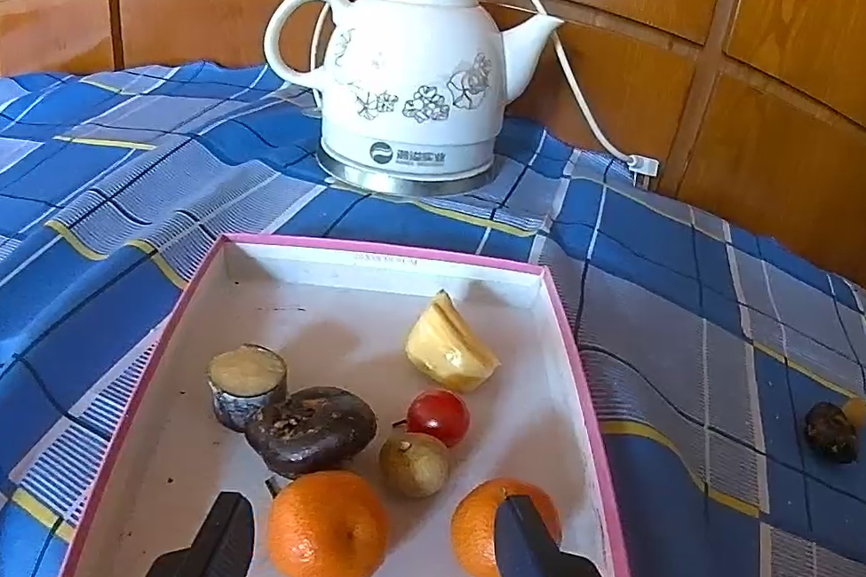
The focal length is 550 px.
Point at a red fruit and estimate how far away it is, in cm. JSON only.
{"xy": [437, 413], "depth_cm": 22.4}
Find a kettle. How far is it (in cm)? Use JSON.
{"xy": [417, 75], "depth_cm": 34.9}
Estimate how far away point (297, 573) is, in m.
0.165
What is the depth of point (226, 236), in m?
0.296
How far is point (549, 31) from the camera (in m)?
0.362
